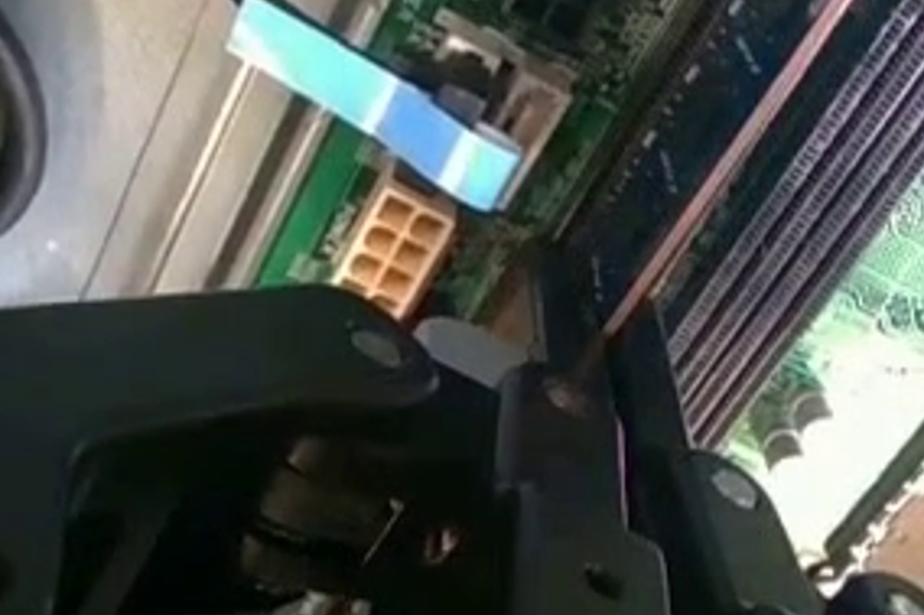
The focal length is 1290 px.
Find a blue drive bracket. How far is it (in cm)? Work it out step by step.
Location: (349, 86)
Edge pixels: (234, 23), (510, 185)
Size in pixels = √((510 − 234)² + (185 − 23)²) = 320 px
Physical size ≈ 3.6 cm
Depth = focal length × physical size ÷ size in pixels = 1290 × 3.6 ÷ 320 = 14.5 cm
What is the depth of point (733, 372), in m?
0.174
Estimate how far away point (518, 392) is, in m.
0.123
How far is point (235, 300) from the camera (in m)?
0.108
